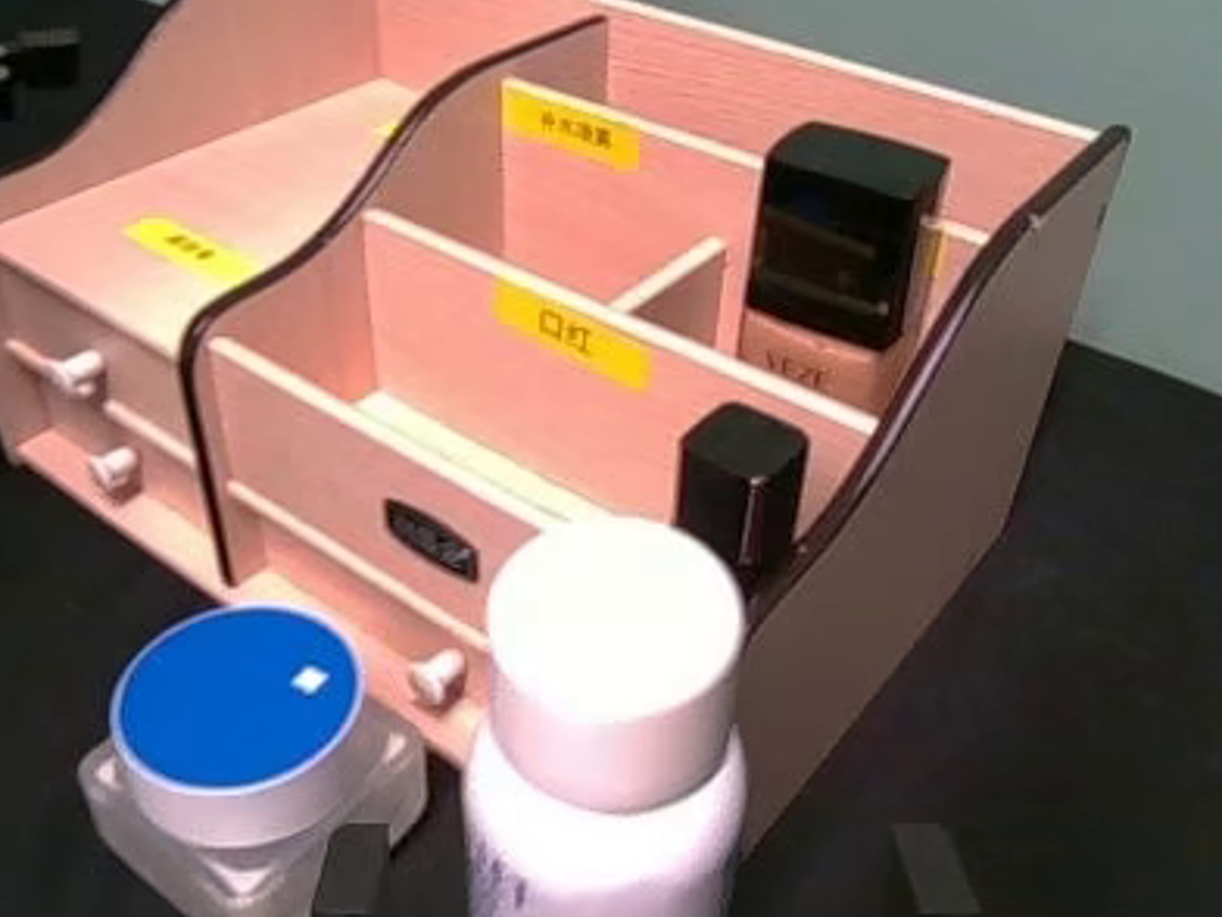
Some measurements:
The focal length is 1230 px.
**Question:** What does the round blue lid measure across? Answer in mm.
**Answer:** 53

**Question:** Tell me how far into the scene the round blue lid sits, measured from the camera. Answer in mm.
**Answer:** 265

